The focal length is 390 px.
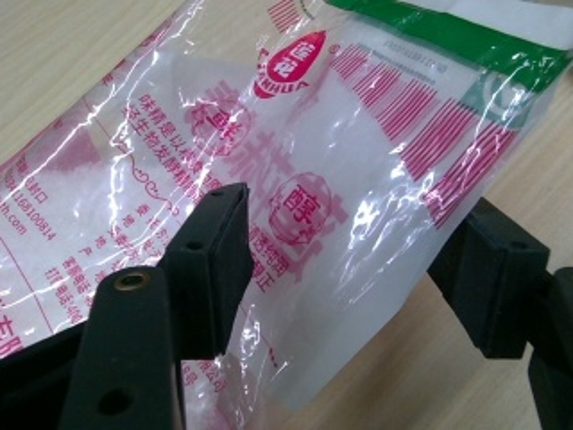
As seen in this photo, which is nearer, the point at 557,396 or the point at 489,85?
the point at 557,396

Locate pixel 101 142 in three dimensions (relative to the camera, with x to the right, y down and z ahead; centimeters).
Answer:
(-5.6, -2.2, 12.2)

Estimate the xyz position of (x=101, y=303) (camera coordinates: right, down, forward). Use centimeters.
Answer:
(-3.0, 1.5, 6.6)

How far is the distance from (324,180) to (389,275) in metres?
0.031

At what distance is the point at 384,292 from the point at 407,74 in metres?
0.060

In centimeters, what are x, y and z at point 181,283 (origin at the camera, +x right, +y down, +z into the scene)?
(-1.9, 1.3, 7.3)

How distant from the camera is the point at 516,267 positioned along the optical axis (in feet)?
0.224

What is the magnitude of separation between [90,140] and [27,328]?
0.056 m

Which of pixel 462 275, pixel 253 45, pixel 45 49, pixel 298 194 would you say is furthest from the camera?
pixel 45 49

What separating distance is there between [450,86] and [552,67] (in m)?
0.023

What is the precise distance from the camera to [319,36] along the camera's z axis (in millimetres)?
126

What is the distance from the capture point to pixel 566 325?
5.7cm

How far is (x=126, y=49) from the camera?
0.731 ft

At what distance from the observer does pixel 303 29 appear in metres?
0.132

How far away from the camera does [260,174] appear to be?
116mm

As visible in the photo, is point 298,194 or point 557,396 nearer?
point 557,396

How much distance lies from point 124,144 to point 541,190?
0.136 metres

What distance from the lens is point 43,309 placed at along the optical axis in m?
0.112

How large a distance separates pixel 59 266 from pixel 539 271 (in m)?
0.123

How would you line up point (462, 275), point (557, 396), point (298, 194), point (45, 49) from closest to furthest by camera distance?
point (557, 396) → point (462, 275) → point (298, 194) → point (45, 49)

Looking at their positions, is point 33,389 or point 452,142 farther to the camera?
point 452,142

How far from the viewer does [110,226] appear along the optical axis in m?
0.121

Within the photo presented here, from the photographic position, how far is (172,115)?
0.406 feet
